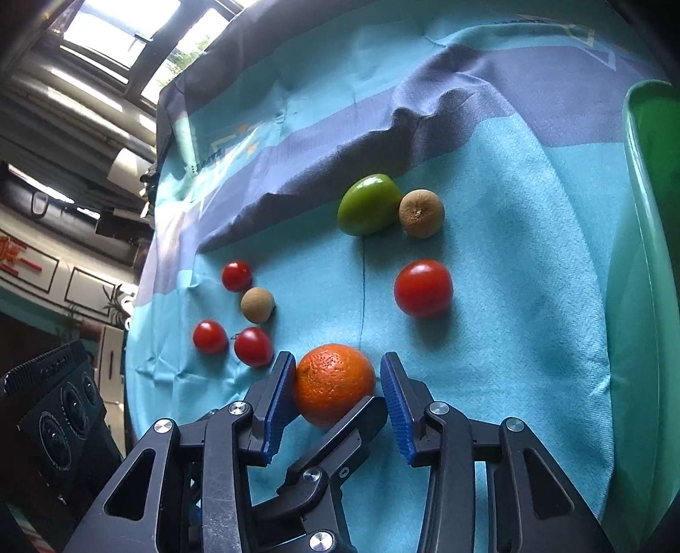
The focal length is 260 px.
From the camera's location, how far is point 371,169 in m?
0.16

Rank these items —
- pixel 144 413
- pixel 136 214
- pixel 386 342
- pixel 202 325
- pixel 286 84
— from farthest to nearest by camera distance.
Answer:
pixel 136 214, pixel 286 84, pixel 144 413, pixel 202 325, pixel 386 342

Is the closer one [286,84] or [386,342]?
[386,342]

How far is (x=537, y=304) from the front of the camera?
0.08 metres

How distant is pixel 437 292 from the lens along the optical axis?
0.11 m

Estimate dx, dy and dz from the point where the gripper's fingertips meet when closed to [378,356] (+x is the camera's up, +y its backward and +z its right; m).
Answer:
(0.002, -0.007, 0.020)

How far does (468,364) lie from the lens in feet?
0.35

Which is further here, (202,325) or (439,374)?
(202,325)

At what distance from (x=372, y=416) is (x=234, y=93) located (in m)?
0.55

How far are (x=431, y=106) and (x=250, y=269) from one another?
0.643 ft

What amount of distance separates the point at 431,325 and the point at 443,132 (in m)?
0.12

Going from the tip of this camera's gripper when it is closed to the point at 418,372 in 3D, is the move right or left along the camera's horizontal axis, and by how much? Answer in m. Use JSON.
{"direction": "right", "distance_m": 0.038}

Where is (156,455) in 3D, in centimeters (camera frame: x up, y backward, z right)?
(-4.7, -5.0, -5.2)

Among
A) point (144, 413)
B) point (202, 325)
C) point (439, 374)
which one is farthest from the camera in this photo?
point (144, 413)

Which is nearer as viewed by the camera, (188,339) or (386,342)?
(386,342)

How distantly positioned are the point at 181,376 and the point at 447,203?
248 mm

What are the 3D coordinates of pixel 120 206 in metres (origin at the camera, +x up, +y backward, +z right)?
(0.440, -0.954, -1.128)

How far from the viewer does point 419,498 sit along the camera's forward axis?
94 mm

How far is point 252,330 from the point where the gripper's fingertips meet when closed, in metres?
0.08

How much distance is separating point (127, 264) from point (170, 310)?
2.36 metres

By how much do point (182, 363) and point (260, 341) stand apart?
3.86 inches

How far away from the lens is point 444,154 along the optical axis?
0.13m

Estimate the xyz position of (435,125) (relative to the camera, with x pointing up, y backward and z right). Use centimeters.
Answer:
(10.1, -12.9, 5.9)

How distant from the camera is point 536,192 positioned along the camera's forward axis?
0.08 m

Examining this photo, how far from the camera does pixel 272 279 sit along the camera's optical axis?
209mm

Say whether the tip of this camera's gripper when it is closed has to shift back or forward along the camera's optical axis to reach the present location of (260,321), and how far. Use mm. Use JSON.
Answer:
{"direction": "forward", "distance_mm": 60}

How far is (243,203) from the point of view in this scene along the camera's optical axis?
255 mm
